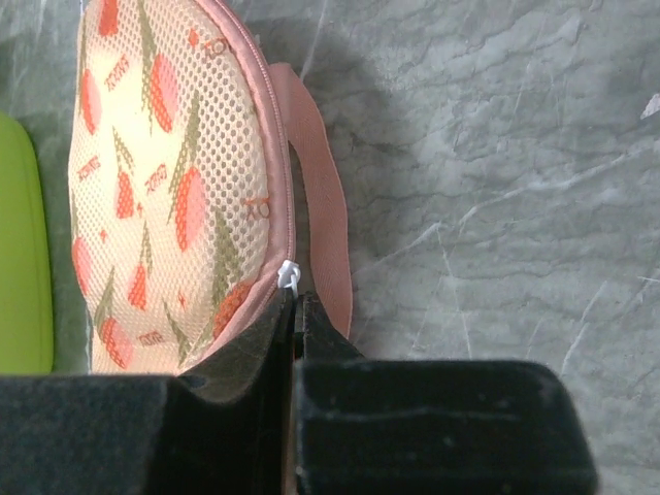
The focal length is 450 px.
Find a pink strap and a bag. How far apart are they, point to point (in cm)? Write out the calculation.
Pink strap: pixel (302, 118), depth ≈ 18.7 cm
Bag: pixel (190, 113), depth ≈ 16.7 cm
Difference across the image ≈ 4.2 cm
Depth difference = 18.7 − 16.7 = 2.0 cm
Distance = √(difference across the image² + depth difference²) = √(4.2² + 2.0²) = 4.7 cm
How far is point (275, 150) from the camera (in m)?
0.15
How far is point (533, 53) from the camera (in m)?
0.14
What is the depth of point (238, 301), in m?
0.16
